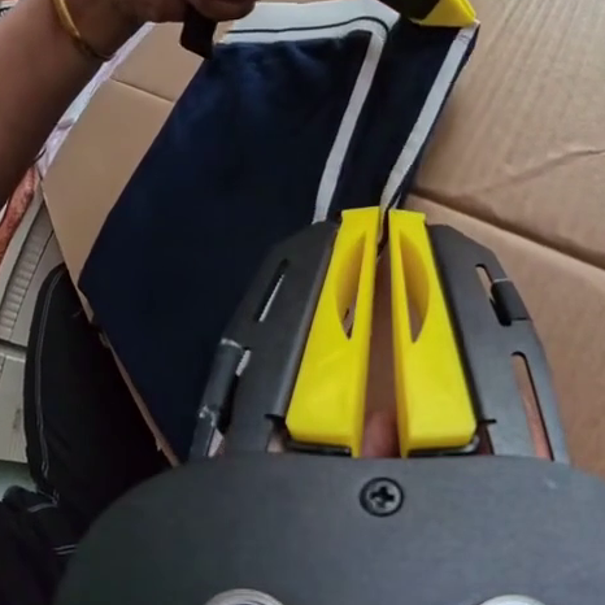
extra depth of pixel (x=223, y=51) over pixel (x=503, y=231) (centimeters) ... 13.3
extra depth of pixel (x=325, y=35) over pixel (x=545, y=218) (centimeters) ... 6.7
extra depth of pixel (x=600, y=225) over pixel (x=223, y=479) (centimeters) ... 8.6
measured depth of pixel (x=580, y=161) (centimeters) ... 15.2
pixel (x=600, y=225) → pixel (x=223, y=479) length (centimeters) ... 19.7
